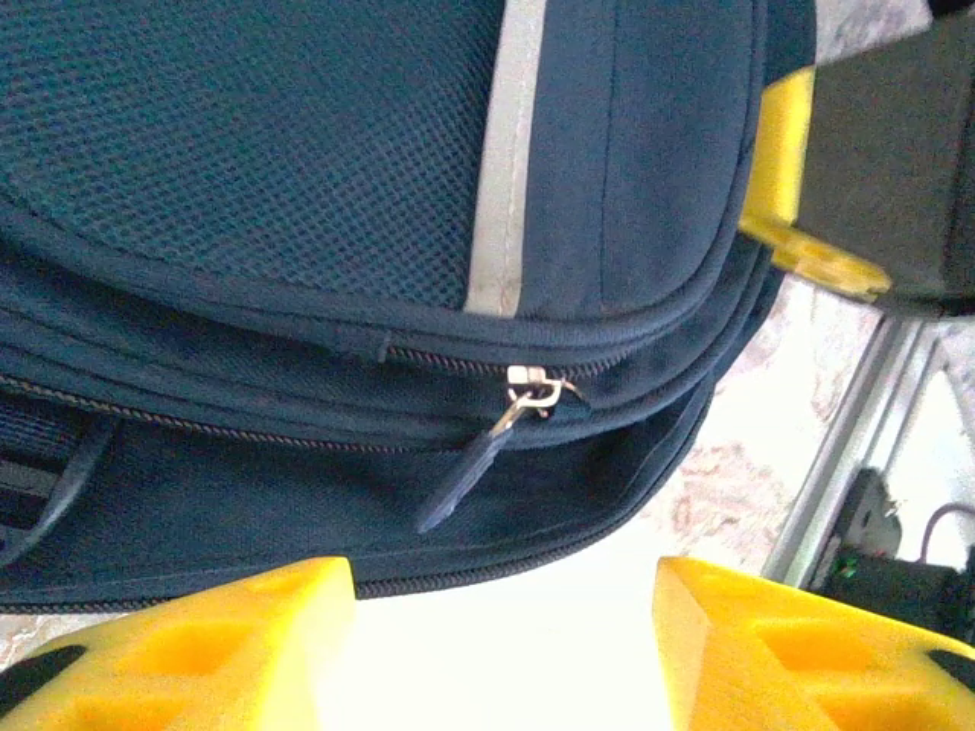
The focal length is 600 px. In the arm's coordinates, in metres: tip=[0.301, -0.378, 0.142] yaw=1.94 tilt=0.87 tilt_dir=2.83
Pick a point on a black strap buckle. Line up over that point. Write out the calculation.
Black strap buckle: at (38, 495)
Where the gripper would land: (376, 560)
Offset right in the image ~ -0.062 m
Offset up in the image ~ 0.014 m
Image right, in the arm's axes = (cos(yaw), sin(yaw)) = (cos(1.94), sin(1.94)) = (-0.361, 0.933)
Image up, in the arm's axes = (-sin(yaw), cos(yaw)) = (-0.933, -0.361)
Move = offset right * image right + offset up * image up = -0.062 * (-0.361, 0.933) + 0.014 * (-0.933, -0.361) = (0.009, -0.063) m
Goal = tip + move = (0.301, -0.378) + (0.009, -0.063) = (0.310, -0.441) m
Distance to move = sqrt(0.009**2 + (-0.063)**2) = 0.064 m
Already lined up (within 0.02 m)? 0.064 >= 0.02, so no
